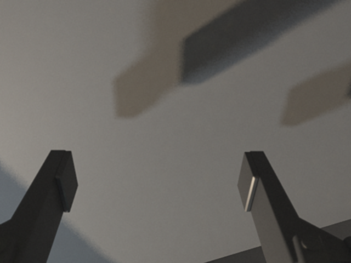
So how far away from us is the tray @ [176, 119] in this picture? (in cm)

Close to 13.2 centimetres.

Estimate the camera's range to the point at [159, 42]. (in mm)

It's roughly 112 millimetres from the lens.

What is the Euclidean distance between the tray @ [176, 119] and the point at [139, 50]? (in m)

It comes to 0.034 metres.

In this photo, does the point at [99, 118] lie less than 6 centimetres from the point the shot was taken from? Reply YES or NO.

NO.

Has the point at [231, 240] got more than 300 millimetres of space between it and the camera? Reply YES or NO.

NO.

